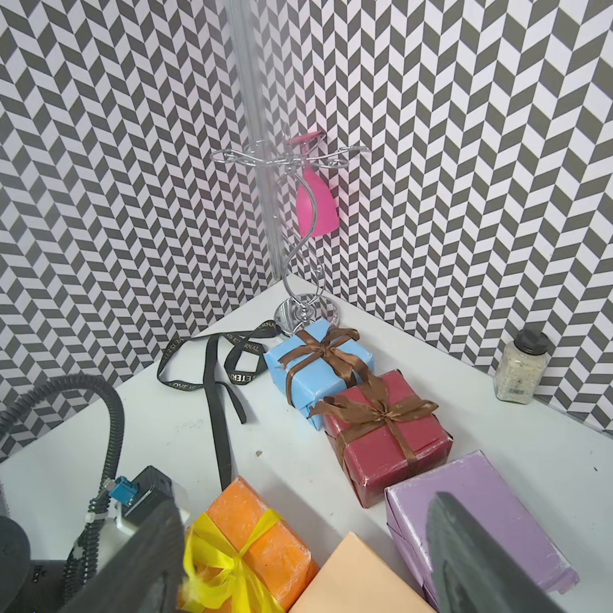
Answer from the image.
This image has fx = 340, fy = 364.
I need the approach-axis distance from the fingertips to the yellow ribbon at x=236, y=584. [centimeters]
about 13.9cm
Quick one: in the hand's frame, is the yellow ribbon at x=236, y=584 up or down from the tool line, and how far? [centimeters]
down 29.9cm
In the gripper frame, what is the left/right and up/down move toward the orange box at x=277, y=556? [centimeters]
left 0.8cm and down 29.4cm
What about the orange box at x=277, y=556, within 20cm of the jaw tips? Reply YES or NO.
NO
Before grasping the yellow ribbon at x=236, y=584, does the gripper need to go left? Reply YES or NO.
YES
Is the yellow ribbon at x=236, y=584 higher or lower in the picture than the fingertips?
lower
